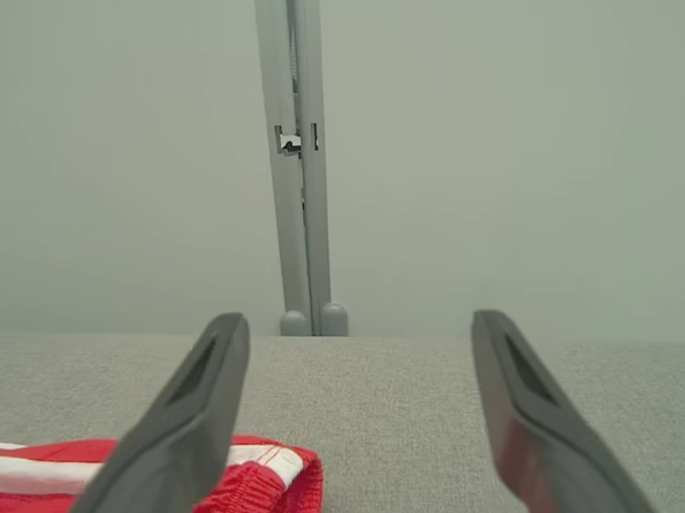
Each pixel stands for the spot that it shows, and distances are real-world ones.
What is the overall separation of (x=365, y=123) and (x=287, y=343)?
1.129ft

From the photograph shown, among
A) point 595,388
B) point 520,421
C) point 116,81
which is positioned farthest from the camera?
point 116,81

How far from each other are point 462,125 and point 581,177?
0.168 m

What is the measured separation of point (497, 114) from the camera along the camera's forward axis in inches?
27.50

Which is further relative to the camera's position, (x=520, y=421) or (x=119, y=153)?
(x=119, y=153)

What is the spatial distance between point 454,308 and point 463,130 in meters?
0.246

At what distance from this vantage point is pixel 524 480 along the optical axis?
3.03 inches

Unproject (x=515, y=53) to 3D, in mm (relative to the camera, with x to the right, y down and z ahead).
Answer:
(203, -238, 673)

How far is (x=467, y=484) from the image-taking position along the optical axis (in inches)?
11.78

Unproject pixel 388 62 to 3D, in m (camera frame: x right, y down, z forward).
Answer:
(0.055, -0.231, 0.684)

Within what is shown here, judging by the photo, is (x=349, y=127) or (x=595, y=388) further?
(x=349, y=127)

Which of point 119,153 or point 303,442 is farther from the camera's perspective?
point 119,153

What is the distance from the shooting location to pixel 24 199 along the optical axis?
0.752 metres

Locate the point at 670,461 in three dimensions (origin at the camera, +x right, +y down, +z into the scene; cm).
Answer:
(18.9, 11.8, 31.6)

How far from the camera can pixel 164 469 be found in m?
0.070

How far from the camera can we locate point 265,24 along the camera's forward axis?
665 mm

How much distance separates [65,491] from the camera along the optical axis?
0.273m

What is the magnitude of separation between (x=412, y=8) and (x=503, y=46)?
11.5 centimetres

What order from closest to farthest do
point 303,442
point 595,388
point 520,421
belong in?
point 520,421 < point 303,442 < point 595,388

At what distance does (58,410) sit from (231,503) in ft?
0.666

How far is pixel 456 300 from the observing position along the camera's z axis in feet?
2.591

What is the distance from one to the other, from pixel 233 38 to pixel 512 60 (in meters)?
0.330

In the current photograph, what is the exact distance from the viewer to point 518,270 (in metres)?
0.769
